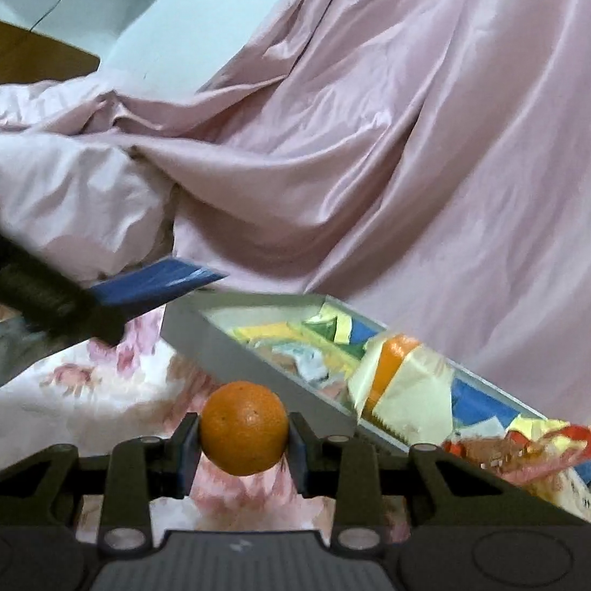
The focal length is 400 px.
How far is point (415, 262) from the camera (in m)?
0.530
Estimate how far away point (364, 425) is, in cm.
19.3
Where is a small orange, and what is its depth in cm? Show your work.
Pixel: (244, 418)
Edges: (244, 381), (244, 475)
Span in the image = 475 − 381 = 94 px
Actual span ≈ 3.2 cm
Distance = focal length × actual span ÷ span in the image = 400 × 3.2 ÷ 94 = 13.6 cm
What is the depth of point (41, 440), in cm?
23.3
